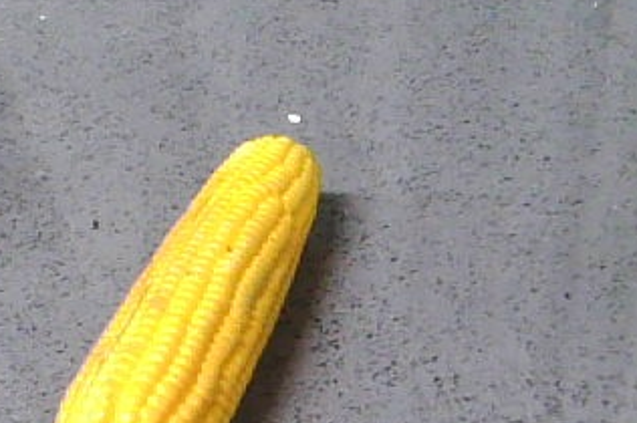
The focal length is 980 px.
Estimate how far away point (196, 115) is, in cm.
47.3
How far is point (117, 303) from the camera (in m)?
0.388
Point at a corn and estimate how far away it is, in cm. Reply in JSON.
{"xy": [160, 387], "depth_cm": 29.5}
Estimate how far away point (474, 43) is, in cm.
48.5
